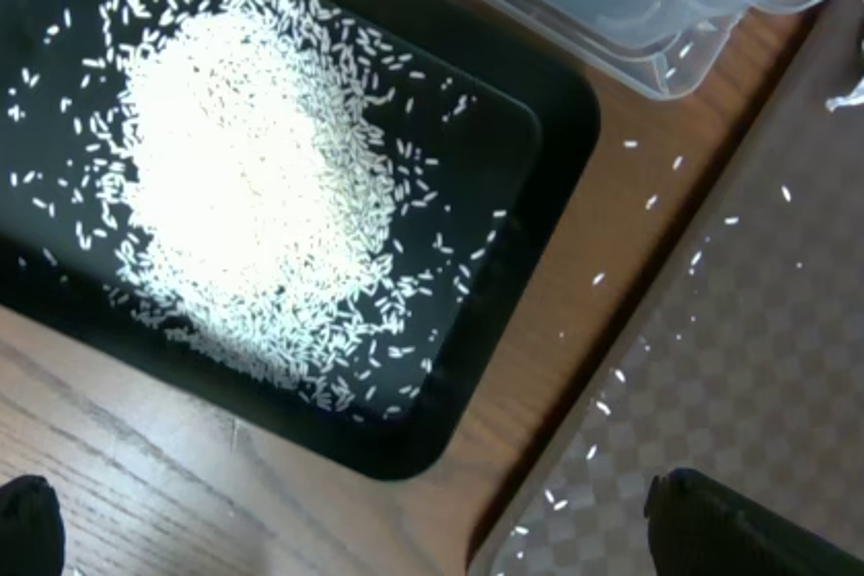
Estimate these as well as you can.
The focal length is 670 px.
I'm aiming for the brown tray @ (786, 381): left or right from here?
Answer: Right.
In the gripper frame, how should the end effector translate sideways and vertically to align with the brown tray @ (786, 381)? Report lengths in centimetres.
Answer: Right by 21.2 cm, then down by 11.6 cm.
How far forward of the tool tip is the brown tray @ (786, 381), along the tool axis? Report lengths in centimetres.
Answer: About 19.5 cm.
